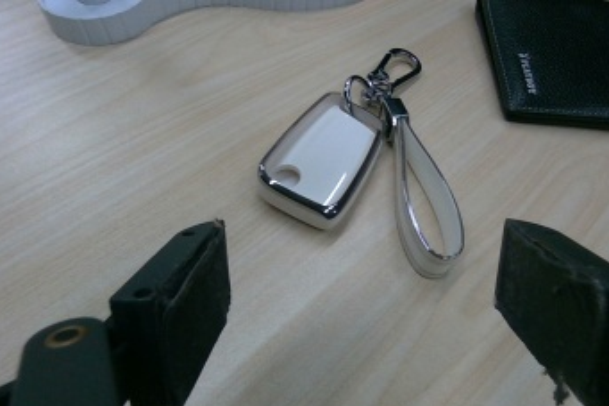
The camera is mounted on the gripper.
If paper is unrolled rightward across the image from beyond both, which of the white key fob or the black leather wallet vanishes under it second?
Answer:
the black leather wallet
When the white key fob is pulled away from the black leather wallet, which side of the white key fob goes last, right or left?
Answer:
right
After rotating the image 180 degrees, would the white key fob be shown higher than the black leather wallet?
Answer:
yes
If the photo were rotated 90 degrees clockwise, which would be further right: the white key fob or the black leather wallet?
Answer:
the black leather wallet
